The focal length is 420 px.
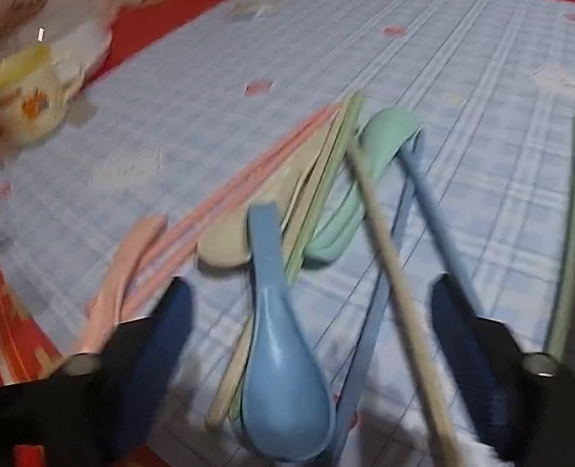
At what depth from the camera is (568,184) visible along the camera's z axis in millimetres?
217

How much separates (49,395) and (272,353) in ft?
0.380

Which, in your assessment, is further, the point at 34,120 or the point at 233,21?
the point at 233,21

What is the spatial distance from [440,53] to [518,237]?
0.723 ft

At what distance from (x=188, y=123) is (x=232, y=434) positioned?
0.263 meters

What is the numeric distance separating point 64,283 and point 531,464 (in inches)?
10.71

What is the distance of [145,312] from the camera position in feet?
0.736

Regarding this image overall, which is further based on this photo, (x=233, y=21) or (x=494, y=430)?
(x=233, y=21)

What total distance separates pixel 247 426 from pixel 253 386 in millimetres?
20

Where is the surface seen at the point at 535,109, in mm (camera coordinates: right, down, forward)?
(186, -88, 268)

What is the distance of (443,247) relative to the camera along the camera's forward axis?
210 mm

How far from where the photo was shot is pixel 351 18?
1.434 feet

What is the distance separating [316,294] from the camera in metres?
0.212

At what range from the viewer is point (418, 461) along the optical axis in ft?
0.482

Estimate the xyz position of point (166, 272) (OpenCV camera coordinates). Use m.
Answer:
(-0.070, 0.024, 0.240)

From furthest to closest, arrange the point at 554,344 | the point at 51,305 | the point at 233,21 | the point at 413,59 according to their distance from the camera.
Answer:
the point at 233,21 → the point at 413,59 → the point at 51,305 → the point at 554,344

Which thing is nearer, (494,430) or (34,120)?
(494,430)

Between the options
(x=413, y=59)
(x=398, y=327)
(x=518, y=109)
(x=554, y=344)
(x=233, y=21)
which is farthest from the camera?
(x=233, y=21)

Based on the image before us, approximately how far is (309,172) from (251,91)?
150 mm

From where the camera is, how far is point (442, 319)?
107 mm

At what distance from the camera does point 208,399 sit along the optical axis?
0.185 m

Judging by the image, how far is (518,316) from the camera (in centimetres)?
17.6

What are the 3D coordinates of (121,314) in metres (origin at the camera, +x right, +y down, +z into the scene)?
(-0.092, 0.047, 0.221)
